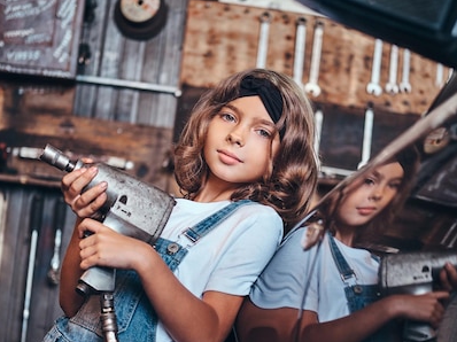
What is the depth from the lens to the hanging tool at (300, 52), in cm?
375.2
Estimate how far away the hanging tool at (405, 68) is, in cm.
377.9
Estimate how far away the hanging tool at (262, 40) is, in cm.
374.4
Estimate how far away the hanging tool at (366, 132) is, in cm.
371.7
